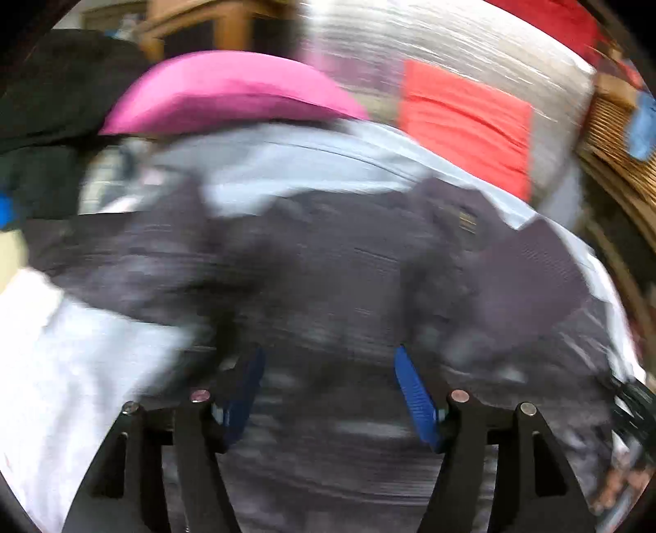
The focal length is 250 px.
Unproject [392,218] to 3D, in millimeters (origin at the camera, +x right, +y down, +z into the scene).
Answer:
(75, -73, 275)

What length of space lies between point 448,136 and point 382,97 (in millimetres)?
295

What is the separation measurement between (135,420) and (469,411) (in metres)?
0.108

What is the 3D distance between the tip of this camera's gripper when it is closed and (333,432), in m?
0.060

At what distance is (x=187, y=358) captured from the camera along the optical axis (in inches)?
5.68

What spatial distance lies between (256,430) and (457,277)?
0.726 feet

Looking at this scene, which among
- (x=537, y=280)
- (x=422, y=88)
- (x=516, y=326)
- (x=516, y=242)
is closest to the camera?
(x=516, y=326)

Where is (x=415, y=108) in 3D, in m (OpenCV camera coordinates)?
(0.226, -0.444, 0.500)

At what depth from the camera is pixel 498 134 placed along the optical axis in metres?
0.455

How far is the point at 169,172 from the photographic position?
14.28 inches

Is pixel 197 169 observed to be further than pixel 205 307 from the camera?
Yes

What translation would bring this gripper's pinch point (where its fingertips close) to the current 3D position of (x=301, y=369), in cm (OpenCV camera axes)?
(-1.7, 2.5, 3.4)

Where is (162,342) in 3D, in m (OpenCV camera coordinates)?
(-0.140, 0.052, 0.176)

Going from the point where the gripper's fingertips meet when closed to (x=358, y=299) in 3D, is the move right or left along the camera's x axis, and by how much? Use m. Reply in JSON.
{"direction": "right", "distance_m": 0.026}

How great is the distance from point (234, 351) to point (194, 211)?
137 mm

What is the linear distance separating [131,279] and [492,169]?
690 mm

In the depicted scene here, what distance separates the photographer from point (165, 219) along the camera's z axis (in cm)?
19.4

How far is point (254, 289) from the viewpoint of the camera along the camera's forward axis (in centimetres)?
19.5

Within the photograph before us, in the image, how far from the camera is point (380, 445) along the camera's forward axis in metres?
0.131

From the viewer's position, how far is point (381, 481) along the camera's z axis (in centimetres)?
11.4

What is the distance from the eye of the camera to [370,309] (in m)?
0.199

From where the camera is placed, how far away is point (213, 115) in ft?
0.940

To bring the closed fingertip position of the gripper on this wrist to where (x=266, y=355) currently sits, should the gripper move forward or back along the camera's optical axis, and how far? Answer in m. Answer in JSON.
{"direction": "forward", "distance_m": 0.038}

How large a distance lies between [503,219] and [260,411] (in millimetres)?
379

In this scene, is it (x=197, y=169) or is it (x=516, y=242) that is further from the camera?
(x=197, y=169)

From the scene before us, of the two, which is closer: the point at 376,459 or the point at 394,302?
the point at 376,459

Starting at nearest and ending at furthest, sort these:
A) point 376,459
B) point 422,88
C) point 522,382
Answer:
point 376,459 < point 522,382 < point 422,88
